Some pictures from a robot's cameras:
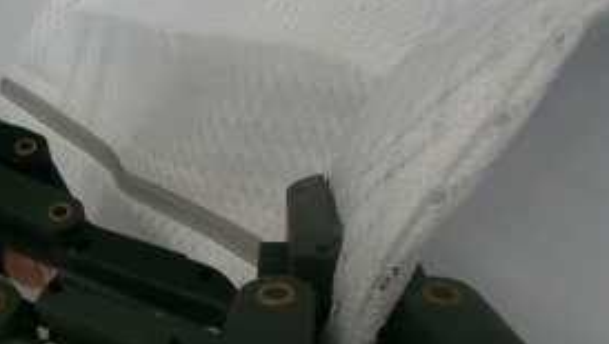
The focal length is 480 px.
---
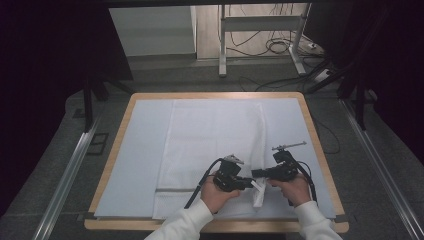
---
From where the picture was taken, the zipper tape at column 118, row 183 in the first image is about 212 millimeters away.
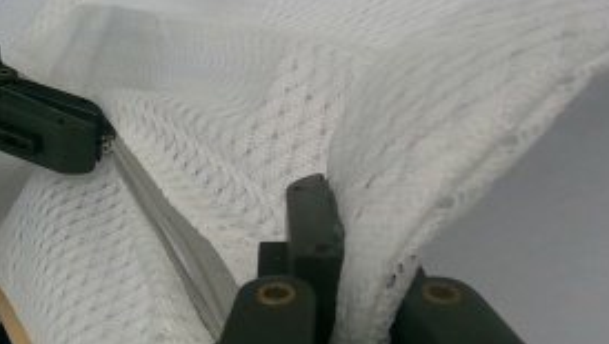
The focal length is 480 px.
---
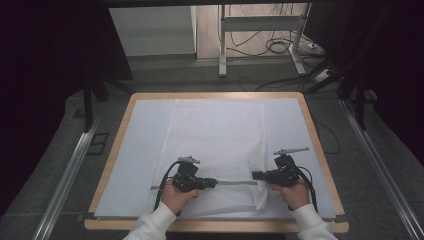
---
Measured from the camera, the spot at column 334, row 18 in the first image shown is 191 millimeters away.
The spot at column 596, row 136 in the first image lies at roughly 131 millimeters from the camera.
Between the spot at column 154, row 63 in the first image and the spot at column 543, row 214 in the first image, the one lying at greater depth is the spot at column 154, row 63 in the first image.
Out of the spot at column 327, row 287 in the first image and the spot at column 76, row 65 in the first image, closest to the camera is the spot at column 327, row 287 in the first image.
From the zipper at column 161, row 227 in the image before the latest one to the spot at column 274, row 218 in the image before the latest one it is 48 millimeters.
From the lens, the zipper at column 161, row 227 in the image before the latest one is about 180 millimeters away.
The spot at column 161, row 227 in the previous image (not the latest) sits 180 millimeters from the camera.
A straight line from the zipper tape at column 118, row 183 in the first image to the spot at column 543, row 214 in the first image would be 168 millimeters long.
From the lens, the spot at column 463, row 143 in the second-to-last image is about 88 millimeters away.
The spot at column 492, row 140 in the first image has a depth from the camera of 77 millimeters.
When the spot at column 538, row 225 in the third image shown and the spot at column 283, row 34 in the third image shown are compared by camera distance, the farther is the spot at column 283, row 34 in the third image shown.
